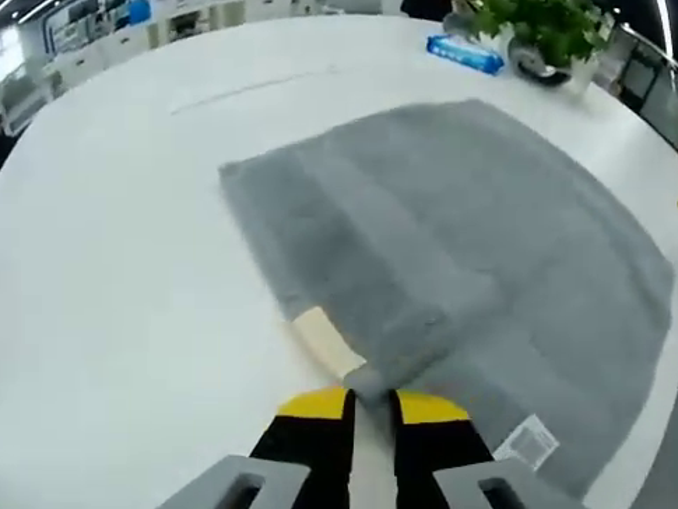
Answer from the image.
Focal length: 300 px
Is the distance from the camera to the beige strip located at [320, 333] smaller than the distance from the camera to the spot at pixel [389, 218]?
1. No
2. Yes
2. Yes
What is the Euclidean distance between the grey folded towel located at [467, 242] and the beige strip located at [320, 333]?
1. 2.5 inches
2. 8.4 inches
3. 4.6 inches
3. 4.6 inches
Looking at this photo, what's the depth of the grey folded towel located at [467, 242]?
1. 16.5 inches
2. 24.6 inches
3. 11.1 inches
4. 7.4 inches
4. 7.4 inches
